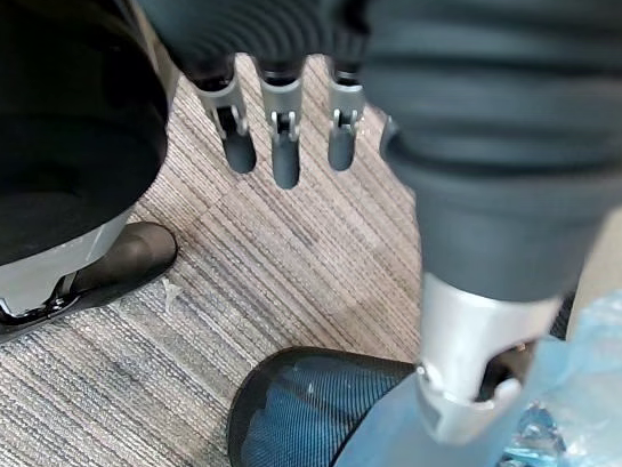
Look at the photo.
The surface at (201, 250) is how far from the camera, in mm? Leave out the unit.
423
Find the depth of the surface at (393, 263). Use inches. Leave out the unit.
20.3
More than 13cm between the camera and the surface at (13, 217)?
no
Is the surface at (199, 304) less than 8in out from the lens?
no
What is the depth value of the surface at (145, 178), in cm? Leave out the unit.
8.7
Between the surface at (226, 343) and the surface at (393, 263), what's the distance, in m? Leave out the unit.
0.262
